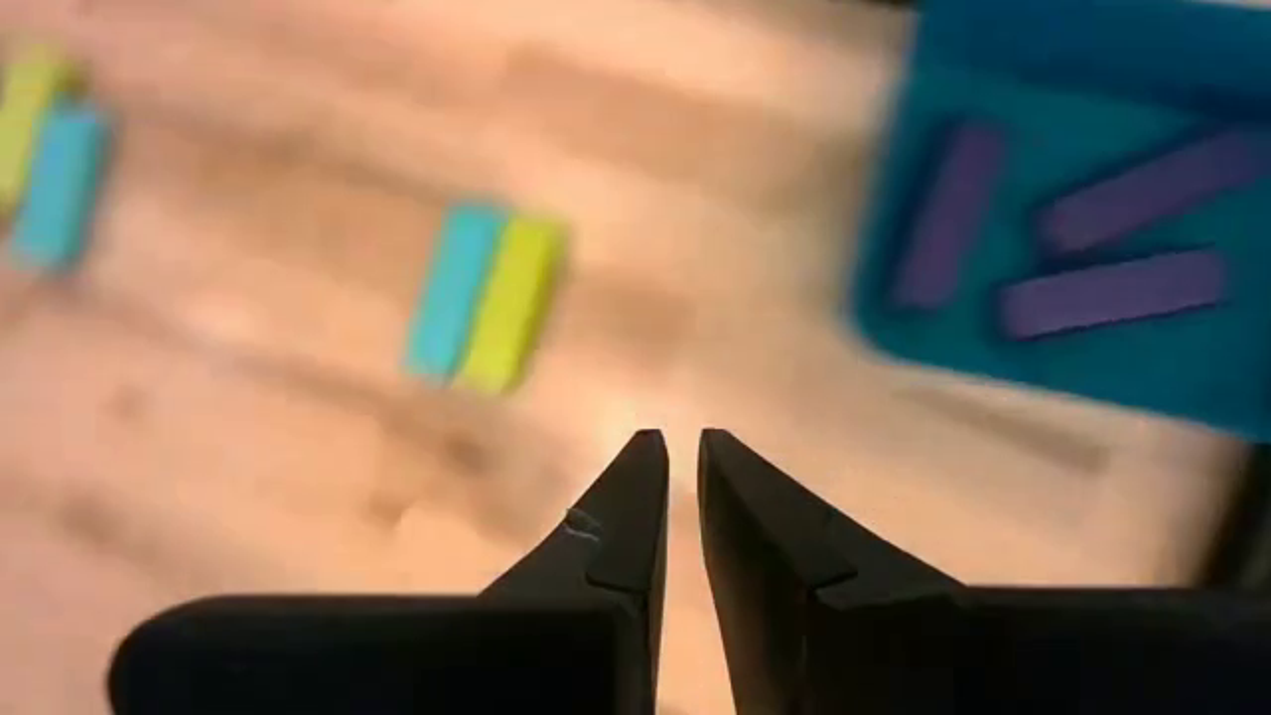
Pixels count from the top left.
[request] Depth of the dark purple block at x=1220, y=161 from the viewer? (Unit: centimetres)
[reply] 23.6 centimetres.
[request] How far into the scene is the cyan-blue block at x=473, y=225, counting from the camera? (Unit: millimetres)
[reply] 277 millimetres.
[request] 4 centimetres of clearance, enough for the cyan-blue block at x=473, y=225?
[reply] Yes.
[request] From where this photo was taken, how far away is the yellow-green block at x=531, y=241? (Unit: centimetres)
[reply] 27.4 centimetres.
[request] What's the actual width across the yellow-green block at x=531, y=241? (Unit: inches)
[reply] 1.0 inches.
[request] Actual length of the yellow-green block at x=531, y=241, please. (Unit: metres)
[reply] 0.076 metres.
